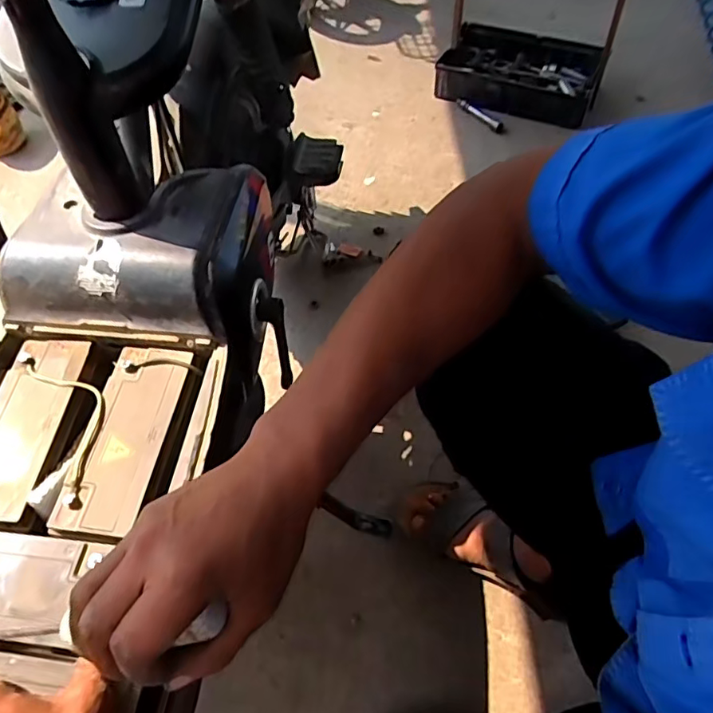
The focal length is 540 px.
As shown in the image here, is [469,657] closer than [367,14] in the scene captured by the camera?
Yes

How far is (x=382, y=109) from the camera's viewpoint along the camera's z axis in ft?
3.597

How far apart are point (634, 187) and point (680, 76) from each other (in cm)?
97.1

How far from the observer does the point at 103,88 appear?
42.9 centimetres

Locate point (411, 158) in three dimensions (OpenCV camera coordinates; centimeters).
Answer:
(10.7, -38.4, 103.7)

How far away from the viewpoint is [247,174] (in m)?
0.569

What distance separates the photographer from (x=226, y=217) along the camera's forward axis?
52.1cm

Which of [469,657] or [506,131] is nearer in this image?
[469,657]

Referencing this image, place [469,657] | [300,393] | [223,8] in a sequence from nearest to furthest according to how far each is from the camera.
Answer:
1. [300,393]
2. [223,8]
3. [469,657]

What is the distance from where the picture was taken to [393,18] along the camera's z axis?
1.096 meters

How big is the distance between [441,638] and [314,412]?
45.5 centimetres

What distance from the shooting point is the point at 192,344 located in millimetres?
506

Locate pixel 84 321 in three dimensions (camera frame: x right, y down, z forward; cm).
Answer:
(-25.7, -3.3, 50.5)

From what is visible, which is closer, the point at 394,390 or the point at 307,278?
the point at 394,390

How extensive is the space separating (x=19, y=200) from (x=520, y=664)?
1.126 metres

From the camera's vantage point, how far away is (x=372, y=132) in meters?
1.082

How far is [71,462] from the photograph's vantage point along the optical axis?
1.479 feet

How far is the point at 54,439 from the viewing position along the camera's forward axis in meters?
0.468

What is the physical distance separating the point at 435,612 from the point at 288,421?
1.486 ft

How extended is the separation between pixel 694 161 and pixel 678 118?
3.7cm

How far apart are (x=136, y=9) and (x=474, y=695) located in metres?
0.752

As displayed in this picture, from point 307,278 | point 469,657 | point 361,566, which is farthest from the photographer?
point 307,278

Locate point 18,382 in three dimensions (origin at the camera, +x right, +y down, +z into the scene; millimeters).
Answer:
(-310, 24, 492)
